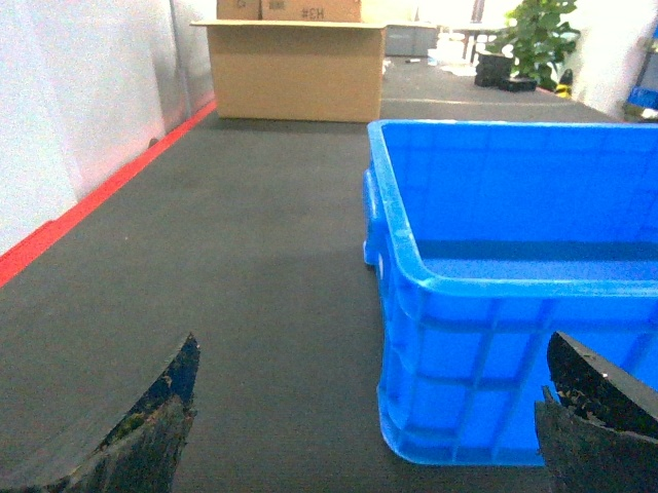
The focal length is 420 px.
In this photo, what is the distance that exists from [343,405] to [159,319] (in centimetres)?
22.3

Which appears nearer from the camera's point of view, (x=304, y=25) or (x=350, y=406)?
(x=350, y=406)

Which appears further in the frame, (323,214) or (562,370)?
(323,214)

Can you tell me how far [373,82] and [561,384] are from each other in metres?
1.135

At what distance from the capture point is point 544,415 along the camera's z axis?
9.6 cm

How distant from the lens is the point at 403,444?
29.6 centimetres

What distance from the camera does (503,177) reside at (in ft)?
1.678

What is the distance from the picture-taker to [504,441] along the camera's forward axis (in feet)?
0.943

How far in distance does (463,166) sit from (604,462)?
1.503ft

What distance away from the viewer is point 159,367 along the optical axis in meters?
0.088

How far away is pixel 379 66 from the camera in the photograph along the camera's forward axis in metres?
1.083

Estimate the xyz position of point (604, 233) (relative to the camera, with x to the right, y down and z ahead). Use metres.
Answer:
(0.353, -0.030, 0.551)

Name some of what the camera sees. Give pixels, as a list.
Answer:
- carton [299, 67]

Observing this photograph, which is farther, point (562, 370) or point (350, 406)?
point (350, 406)

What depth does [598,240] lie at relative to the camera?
55.7 centimetres

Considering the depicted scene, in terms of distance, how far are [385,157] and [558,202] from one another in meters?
0.283

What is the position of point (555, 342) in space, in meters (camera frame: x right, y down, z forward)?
(0.053, 0.021, 0.101)

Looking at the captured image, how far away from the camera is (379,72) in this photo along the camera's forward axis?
1.092m
